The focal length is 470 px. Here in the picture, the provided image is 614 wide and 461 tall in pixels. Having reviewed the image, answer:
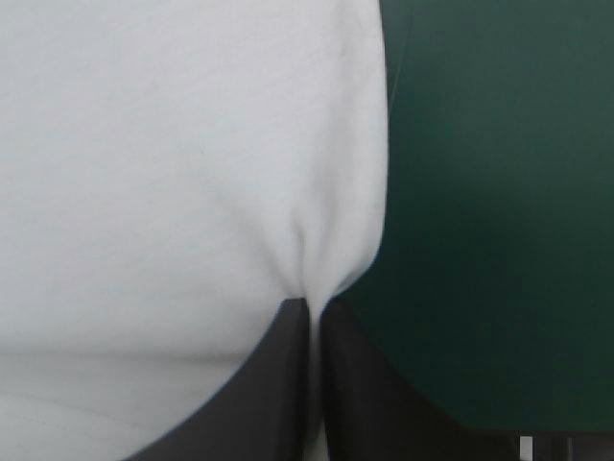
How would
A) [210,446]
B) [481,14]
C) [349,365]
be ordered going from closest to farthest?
1. [210,446]
2. [349,365]
3. [481,14]

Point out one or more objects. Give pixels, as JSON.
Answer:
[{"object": "T-shirt", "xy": [174, 163]}]

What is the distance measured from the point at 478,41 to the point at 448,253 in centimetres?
6.6

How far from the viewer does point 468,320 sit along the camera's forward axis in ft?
0.520

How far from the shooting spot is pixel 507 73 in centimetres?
14.4

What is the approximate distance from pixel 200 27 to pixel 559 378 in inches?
6.40

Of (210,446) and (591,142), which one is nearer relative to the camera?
(210,446)

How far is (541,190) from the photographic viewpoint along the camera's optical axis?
0.149 metres

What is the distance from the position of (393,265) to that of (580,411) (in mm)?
77

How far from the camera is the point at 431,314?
160 millimetres

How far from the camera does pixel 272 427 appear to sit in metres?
0.067

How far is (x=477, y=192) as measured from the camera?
153 mm

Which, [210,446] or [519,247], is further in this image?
[519,247]

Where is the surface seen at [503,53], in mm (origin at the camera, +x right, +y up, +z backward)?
(59, 46, -143)

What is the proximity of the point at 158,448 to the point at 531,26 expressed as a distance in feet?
0.468

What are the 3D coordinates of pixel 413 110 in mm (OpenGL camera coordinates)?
(34, 31, -150)

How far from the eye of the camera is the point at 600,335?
0.152 metres

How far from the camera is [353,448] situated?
0.062 meters
